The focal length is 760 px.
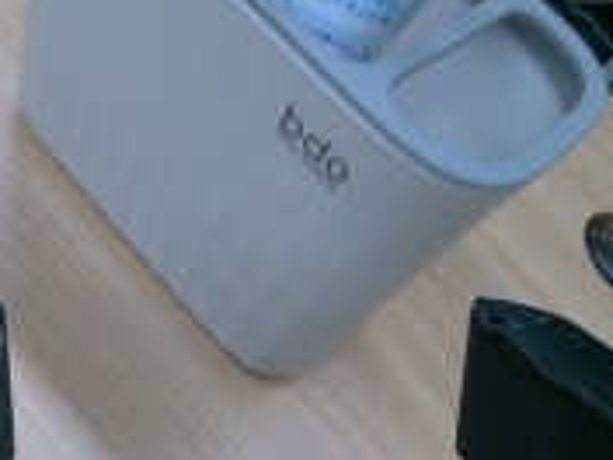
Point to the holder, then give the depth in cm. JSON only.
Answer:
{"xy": [259, 193], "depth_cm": 19.3}

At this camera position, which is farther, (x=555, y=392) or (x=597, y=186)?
(x=597, y=186)

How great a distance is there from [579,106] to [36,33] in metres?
0.152

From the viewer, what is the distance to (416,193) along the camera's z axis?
0.167 meters

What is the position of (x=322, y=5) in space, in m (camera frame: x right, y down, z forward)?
(0.003, -0.049, 0.172)

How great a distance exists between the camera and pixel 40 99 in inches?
9.59

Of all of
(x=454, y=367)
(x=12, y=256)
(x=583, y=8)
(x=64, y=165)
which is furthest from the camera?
(x=583, y=8)

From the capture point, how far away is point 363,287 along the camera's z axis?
197 mm

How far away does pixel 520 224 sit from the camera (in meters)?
0.341

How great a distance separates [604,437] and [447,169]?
0.091 metres

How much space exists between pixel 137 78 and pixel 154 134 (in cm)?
1.6

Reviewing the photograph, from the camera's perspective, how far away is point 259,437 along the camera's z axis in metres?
0.232

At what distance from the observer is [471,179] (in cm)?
16.2

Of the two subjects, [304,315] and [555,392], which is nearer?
[555,392]

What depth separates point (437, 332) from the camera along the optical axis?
286mm

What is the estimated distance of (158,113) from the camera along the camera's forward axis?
0.671ft

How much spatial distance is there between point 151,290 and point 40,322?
0.039m

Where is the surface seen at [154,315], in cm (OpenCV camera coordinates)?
(-4.9, 2.8, 24.0)
